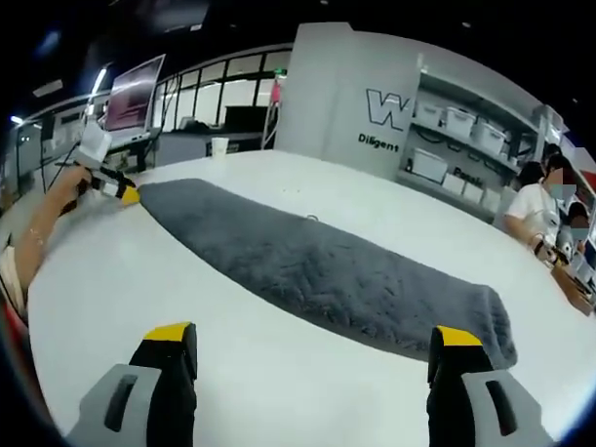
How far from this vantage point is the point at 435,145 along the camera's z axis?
1.980 meters

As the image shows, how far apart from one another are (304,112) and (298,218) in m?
2.575

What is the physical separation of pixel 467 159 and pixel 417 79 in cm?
120.7

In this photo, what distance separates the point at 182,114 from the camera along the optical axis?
4.313 m

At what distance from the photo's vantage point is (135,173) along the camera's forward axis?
20.50 inches

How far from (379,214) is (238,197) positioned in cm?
32.5

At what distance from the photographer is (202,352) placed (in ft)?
0.432

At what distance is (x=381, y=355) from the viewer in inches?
5.89

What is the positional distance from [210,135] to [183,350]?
2345 millimetres

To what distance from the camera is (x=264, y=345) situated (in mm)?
152

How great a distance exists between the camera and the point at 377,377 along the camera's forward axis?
13.0 centimetres

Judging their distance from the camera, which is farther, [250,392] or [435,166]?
[435,166]

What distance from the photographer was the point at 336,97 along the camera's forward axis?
2289 mm

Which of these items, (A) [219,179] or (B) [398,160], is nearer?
(A) [219,179]

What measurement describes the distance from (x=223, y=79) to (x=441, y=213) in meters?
4.731

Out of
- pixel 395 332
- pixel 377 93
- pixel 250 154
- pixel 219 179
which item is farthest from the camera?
pixel 377 93

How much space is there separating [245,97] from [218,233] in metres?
4.147

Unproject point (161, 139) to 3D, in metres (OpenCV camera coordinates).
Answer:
(-1.938, -1.217, 2.278)

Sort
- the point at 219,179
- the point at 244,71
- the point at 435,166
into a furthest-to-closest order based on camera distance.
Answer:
1. the point at 244,71
2. the point at 435,166
3. the point at 219,179

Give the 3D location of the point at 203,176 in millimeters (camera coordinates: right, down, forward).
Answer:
(-271, -137, 537)

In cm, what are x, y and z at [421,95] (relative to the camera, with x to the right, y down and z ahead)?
(145.0, -156.8, 178.6)

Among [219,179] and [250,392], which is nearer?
[250,392]

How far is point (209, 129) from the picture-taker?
2.314 metres
